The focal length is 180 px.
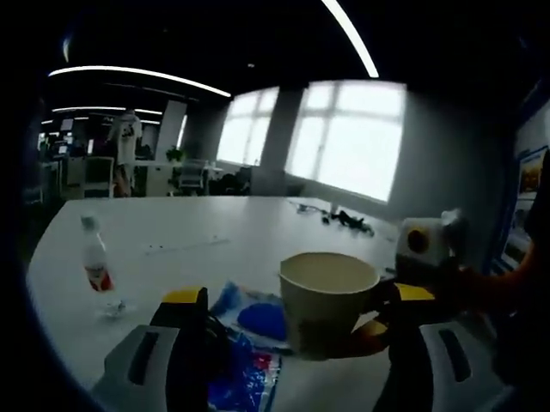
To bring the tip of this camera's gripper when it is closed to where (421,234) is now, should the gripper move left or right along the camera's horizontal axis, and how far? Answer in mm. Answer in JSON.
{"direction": "right", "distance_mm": 137}

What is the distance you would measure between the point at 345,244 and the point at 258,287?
0.532 m

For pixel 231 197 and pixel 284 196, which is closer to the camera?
pixel 231 197

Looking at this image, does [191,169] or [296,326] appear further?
[191,169]

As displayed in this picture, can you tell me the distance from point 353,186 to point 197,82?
3.770 meters

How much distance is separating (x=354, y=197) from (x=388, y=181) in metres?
0.522

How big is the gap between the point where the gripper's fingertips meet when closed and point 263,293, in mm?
257

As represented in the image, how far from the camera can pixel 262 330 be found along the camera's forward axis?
25.5cm

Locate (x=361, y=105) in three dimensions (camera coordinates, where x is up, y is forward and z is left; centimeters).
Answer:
(153.2, 216.7, -97.6)

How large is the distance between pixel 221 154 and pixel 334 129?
285.8 centimetres

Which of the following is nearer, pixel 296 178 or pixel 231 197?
pixel 231 197

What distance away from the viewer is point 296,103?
2.784 m

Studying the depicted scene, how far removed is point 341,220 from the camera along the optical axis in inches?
47.13

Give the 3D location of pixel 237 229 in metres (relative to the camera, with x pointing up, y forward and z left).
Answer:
(-0.070, 0.689, 0.219)

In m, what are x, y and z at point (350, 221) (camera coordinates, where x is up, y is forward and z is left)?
(-0.063, 1.177, -0.379)

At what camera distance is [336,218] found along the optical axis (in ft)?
4.245

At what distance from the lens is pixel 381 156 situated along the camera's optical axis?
2106 millimetres

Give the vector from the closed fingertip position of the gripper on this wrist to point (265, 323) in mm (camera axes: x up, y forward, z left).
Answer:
(-144, 148, 45)

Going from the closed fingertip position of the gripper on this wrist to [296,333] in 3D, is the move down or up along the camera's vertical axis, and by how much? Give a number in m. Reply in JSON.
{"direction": "down", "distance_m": 0.039}

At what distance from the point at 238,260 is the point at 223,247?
8.1cm

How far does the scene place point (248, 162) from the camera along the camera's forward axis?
3.502m

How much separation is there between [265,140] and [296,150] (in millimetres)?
716

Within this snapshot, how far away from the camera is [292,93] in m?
2.810

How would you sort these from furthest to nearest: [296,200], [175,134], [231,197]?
[175,134], [296,200], [231,197]

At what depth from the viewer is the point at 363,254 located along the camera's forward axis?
2.375ft

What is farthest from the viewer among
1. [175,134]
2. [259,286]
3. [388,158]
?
[175,134]

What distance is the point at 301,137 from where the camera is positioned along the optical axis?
110.06 inches
